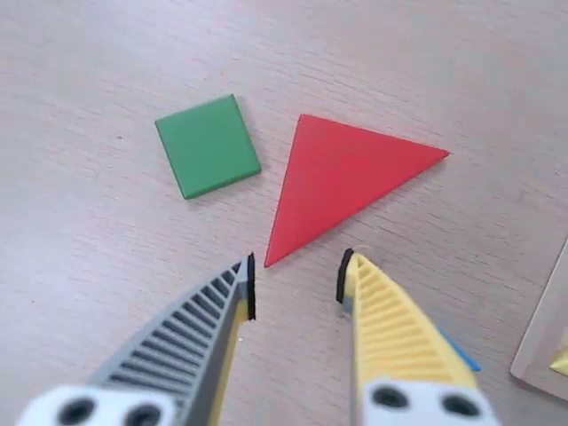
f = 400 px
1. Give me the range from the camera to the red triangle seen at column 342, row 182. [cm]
17.9 cm
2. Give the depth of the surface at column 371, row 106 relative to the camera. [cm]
18.4 cm
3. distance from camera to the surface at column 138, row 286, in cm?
17.7 cm
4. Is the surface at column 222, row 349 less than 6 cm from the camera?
no
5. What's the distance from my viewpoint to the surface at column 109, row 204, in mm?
177 mm
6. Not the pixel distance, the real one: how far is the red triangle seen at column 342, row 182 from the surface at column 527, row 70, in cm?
10.2 cm
